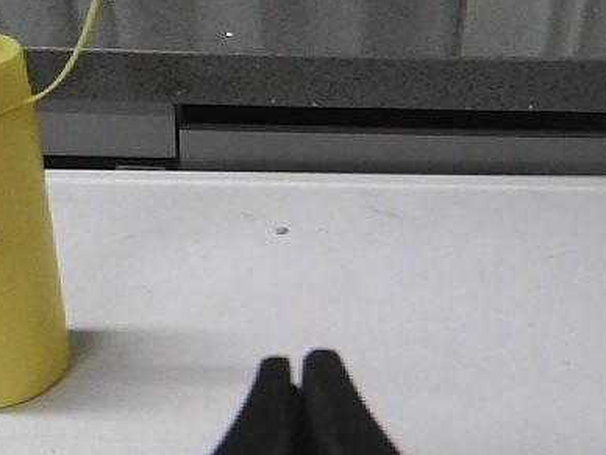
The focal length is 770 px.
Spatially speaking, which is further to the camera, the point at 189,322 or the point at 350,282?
the point at 350,282

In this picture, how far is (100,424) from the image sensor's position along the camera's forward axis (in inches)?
13.99

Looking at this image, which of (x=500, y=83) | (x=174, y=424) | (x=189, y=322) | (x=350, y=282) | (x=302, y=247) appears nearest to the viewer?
(x=174, y=424)

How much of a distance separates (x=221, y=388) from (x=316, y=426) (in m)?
0.29

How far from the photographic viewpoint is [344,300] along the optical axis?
445 millimetres

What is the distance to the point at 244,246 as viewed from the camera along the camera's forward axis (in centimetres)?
49.7

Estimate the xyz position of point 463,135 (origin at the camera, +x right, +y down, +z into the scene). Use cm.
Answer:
(12.3, -7.1, 58.9)

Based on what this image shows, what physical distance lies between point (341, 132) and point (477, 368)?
24.9cm

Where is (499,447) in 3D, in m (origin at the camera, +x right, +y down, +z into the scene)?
(0.087, 0.098, 0.348)

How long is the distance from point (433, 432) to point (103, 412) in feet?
0.50

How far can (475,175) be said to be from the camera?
0.59 m

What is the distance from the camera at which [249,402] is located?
97 mm

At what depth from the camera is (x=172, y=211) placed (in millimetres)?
536

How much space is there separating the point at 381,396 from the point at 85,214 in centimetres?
26.1

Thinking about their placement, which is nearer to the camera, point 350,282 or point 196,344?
point 196,344

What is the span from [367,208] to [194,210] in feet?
0.40

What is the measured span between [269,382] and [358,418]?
15 mm

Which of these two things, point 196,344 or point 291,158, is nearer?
point 196,344

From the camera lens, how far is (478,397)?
375 millimetres

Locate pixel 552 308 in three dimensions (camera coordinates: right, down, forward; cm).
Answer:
(14.2, 4.6, 44.2)

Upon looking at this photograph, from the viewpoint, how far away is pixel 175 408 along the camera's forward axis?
1.198 ft

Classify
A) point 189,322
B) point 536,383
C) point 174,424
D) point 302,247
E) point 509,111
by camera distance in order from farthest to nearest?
point 509,111 → point 302,247 → point 189,322 → point 536,383 → point 174,424

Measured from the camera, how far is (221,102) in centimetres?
55.7
